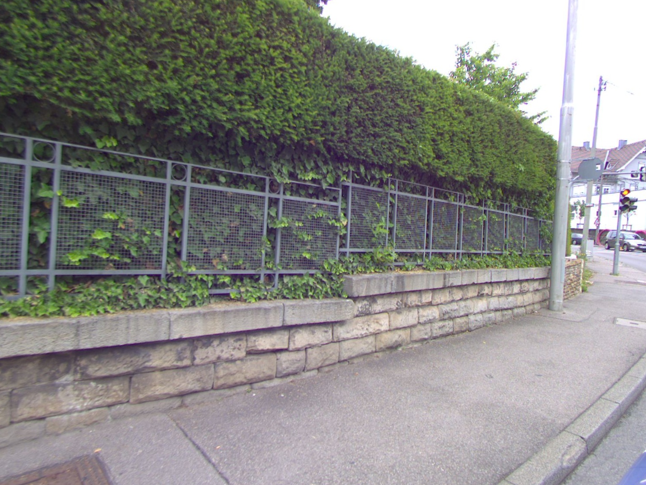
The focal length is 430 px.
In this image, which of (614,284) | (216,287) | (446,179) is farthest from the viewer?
(614,284)

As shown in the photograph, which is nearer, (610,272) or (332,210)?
(332,210)

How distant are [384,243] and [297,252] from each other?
4.20 feet

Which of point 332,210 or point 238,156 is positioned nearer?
point 238,156

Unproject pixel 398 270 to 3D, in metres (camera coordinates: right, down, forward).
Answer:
(0.84, 0.30, 4.83)

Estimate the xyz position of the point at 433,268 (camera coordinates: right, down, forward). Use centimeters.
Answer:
(136, 31, 537)

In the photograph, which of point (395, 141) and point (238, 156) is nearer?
point (238, 156)

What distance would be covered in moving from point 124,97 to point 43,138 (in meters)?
0.55

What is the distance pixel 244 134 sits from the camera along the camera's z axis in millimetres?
3443

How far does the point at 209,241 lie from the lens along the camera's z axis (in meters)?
3.42

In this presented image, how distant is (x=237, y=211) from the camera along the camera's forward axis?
3599mm

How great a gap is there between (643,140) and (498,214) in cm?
7513

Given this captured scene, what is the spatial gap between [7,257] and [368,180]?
3280mm

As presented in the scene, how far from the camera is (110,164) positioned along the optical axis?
2961 millimetres

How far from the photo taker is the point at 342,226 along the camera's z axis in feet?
14.2

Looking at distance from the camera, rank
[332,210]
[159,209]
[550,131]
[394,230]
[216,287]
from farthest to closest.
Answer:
[550,131]
[394,230]
[332,210]
[216,287]
[159,209]

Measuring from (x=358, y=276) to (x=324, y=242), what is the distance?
0.45 meters

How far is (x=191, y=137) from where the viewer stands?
336 cm

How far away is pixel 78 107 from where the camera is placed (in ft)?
8.80

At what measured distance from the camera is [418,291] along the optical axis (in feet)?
16.7

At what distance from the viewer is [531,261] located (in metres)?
7.82

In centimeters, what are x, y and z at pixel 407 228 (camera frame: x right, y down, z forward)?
(103, -16, 530)

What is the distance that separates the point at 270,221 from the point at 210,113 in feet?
3.36
